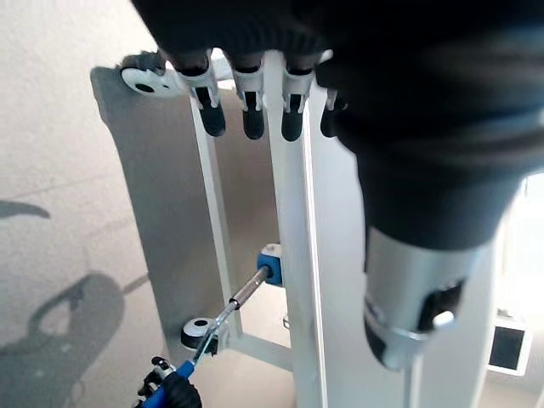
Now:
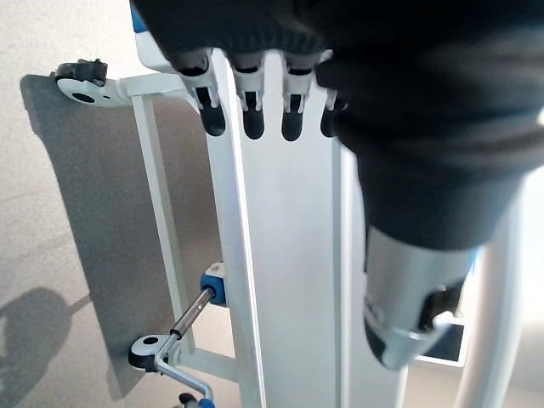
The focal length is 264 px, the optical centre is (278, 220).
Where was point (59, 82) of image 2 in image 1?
[124, 72]
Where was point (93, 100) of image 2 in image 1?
[153, 90]
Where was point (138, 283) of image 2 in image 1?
[190, 267]
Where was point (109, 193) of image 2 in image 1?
[166, 180]
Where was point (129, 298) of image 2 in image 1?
[182, 281]
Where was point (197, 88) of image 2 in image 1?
on the gripper
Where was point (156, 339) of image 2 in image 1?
[206, 322]
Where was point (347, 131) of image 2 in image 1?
on the gripper
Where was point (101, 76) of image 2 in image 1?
[162, 65]
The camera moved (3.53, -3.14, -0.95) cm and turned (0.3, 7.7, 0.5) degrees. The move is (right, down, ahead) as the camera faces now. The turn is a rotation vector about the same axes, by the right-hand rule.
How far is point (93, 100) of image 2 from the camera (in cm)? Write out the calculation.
Match in image 1: (153, 90)
Lens distortion: small
Without the rotation = (153, 90) rotated by (-0.3, -7.7, -0.5) degrees = (105, 83)
Parallax in y = 83 - 100 = -17 px
Pixels from centre = 83 - 220 = -137 px
Depth = (focal length * move down - pixels from centre * move ahead) / parallax = (264 * (-3.14) - (-137) * (-0.95)) / (-17) = (-828.96 - 130.15) / (-17) = -959.11 / (-17) = 56.4 cm
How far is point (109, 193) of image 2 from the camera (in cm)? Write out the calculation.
Match in image 1: (166, 180)
Lens distortion: small
Without the rotation = (166, 180) rotated by (-0.3, -7.7, -0.5) degrees = (121, 180)
Parallax in y = 180 - 193 = -13 px
Pixels from centre = 180 - 220 = -40 px
Depth = (focal length * move down - pixels from centre * move ahead) / parallax = (264 * (-3.14) - (-40) * (-0.95)) / (-13) = (-828.96 - 38) / (-13) = -866.96 / (-13) = 66.7 cm
